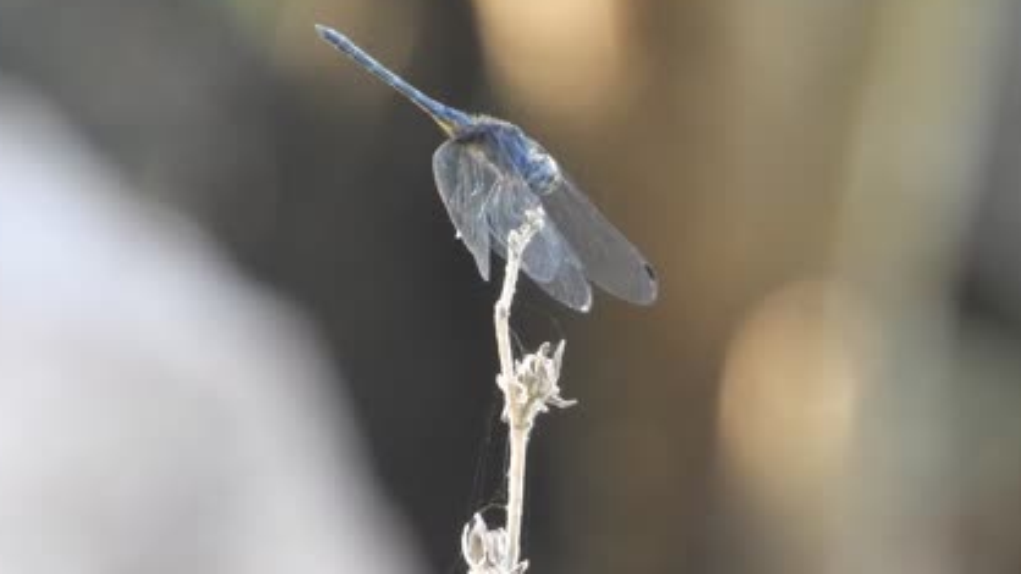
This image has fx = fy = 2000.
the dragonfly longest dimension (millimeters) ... 42
